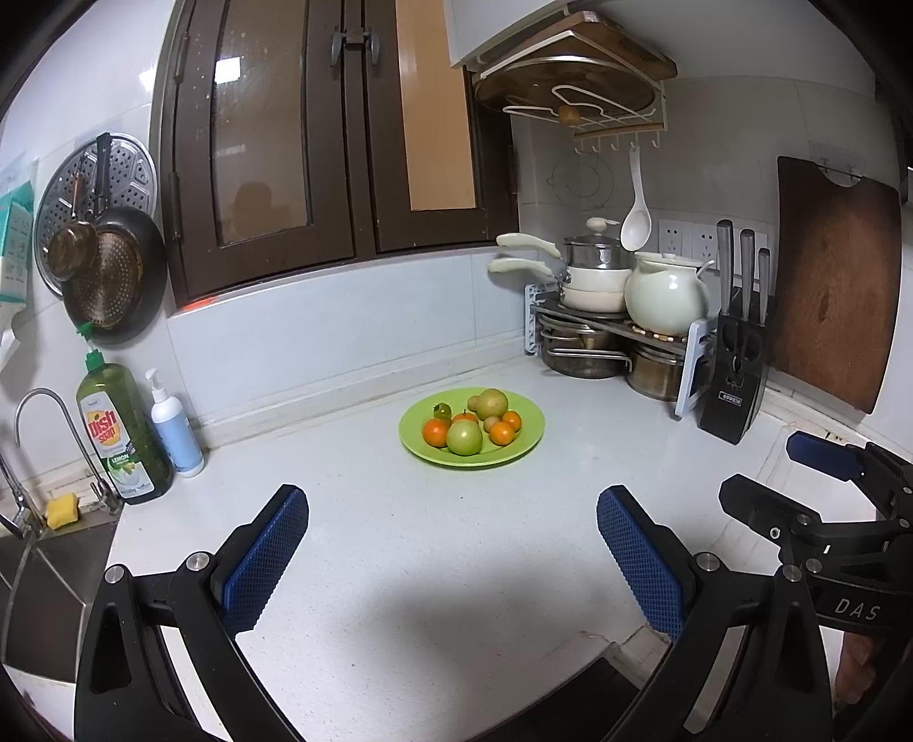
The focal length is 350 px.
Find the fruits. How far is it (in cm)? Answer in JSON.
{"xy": [464, 437], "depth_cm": 45.2}
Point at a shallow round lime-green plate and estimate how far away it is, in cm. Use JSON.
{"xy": [528, 423], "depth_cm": 52.1}
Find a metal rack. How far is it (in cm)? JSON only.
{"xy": [594, 326], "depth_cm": 60.4}
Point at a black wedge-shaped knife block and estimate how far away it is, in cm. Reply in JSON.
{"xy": [736, 388], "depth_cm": 40.5}
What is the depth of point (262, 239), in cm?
52.4
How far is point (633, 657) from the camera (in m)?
0.20
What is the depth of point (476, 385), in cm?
68.4
